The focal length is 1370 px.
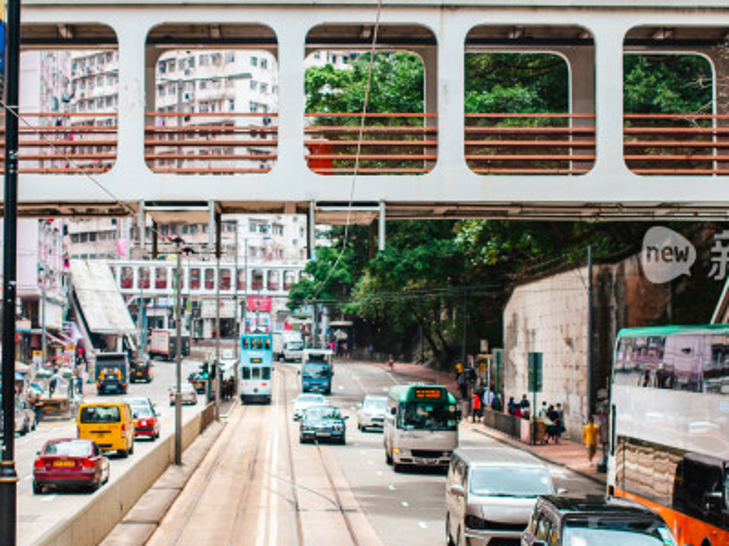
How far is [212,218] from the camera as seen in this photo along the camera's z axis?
20.2m

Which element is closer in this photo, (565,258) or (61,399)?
(565,258)

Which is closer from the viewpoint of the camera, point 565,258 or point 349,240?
point 565,258

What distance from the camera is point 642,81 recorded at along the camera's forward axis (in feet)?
128

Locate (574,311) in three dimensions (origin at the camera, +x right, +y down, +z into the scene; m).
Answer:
(8.11, 1.48, 53.38)

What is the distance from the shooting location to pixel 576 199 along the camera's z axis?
20596 millimetres

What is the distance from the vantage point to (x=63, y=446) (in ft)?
116

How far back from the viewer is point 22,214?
2031 centimetres

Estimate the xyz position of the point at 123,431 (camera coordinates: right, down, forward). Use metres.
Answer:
(-7.94, 5.23, 44.95)

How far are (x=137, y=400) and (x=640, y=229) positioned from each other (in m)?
22.4

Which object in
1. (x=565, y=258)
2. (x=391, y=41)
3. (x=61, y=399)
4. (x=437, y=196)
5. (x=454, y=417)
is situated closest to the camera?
(x=437, y=196)

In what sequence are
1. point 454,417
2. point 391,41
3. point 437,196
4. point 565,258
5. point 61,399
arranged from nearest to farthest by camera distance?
point 437,196 → point 391,41 → point 454,417 → point 565,258 → point 61,399

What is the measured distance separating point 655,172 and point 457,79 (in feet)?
10.9

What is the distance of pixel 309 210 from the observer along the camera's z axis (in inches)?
803

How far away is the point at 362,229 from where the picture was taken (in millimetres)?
72017

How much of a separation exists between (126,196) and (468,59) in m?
27.0

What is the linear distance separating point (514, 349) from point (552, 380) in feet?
29.7

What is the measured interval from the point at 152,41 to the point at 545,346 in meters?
38.1

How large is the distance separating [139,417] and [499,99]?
22.2 meters

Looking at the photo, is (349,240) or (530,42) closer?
(530,42)

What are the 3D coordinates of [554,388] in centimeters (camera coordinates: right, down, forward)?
(795, 482, 5789)

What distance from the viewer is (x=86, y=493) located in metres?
35.7

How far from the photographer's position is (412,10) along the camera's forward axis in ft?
69.1
